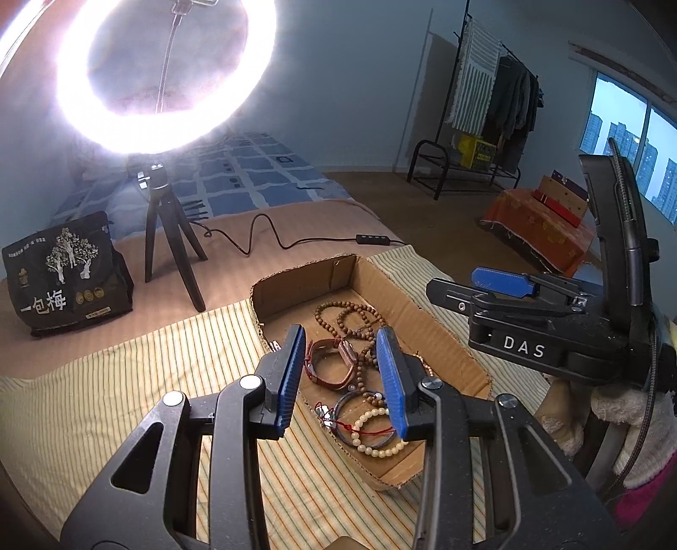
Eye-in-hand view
Tell me which of point x=529, y=405 and point x=237, y=154 sits nearer to the lens.
point x=529, y=405

Point x=465, y=304 — depth (centimeters)?
14.6

For this image, determine the depth of point x=200, y=116. In centimeters, please.
23.2

Which one is more in the foreground, point x=358, y=82 or point x=369, y=152?
point x=358, y=82

Q: distance between point x=237, y=154 and point x=369, y=152 (centimeters)?
121.7

